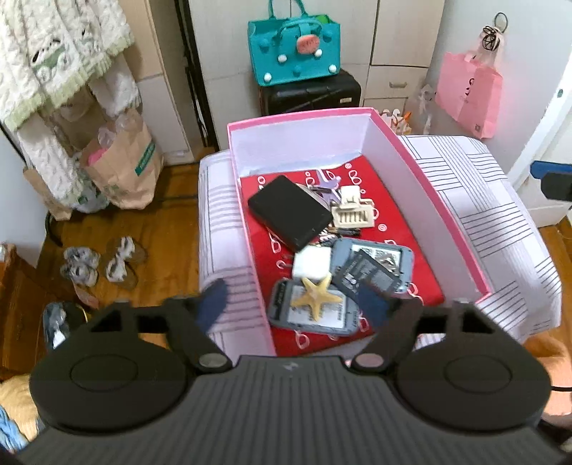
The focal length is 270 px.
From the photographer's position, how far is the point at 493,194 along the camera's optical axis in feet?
1.341

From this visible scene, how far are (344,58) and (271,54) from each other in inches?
15.78

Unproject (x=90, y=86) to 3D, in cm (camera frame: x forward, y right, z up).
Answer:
(69.7, -75.4, 51.3)

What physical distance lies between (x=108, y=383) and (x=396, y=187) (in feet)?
1.170

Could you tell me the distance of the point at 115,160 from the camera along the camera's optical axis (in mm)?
808

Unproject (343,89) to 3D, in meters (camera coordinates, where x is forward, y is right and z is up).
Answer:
(0.845, 0.189, 0.467)

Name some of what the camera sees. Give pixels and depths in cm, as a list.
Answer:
- pink cardboard box (408,184): 30.6 cm
- bed (493,200): 39.7 cm
- phone (322,315): 26.9 cm

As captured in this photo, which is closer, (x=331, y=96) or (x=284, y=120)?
(x=284, y=120)

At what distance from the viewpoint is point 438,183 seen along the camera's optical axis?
0.416 m

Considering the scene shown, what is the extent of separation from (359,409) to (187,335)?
50mm

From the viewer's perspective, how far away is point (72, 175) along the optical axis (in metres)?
0.628

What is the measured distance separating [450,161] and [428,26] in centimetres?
89.7

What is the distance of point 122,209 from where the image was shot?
1.204 m

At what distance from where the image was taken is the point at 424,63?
100.3cm

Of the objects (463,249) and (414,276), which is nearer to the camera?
(463,249)

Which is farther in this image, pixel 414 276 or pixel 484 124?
pixel 484 124

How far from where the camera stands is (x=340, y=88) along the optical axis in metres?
0.842

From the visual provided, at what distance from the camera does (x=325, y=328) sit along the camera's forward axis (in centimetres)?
26.0
